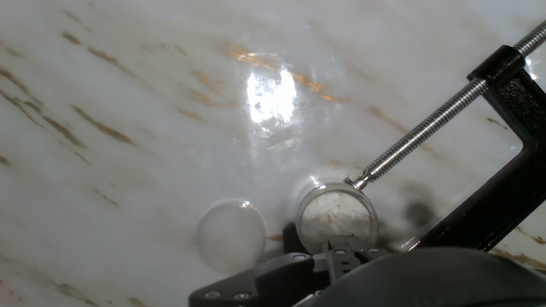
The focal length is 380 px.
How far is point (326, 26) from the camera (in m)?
0.374
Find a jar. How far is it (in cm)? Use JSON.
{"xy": [336, 216], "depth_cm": 32.2}
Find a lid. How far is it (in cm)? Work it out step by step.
Position in the image: (231, 234)
Endpoints: (196, 243), (264, 229)
Span in the image = √((264 − 196)² + (243 − 229)²) = 69 px
Actual span ≈ 6.7 cm
Depth = focal length × actual span / span in the image = 380 × 6.7 / 69 = 36.9 cm
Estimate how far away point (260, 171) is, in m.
0.376
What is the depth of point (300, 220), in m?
0.316
